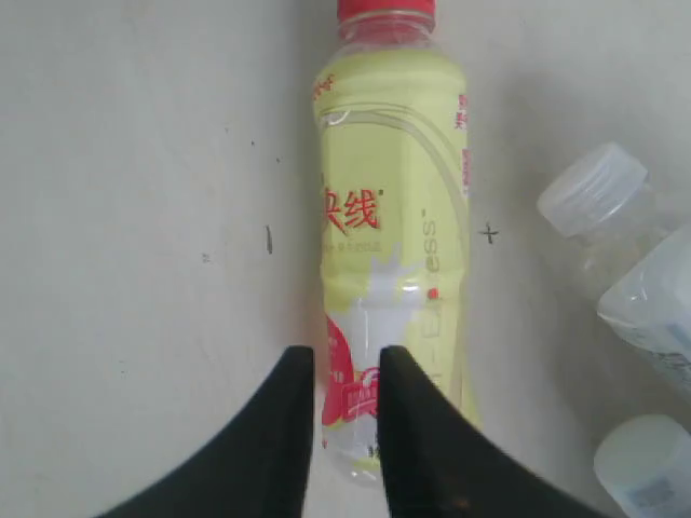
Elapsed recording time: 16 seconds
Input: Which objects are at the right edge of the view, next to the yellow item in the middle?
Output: Clear and white plastic bottles
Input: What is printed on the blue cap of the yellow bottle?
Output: The cap is red, not blue, and no printing is visible on it.
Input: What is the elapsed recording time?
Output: The elapsed recording time is 16 seconds.
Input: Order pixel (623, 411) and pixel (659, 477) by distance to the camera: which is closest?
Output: Pixel (659, 477)
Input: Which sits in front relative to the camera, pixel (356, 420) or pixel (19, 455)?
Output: Pixel (356, 420)
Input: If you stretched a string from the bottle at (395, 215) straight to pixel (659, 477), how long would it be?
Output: 5.8in
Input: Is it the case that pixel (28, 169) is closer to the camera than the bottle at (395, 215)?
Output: No
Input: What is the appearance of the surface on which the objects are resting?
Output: The objects are resting on a plain, pale grey surface with a few small dark marks.
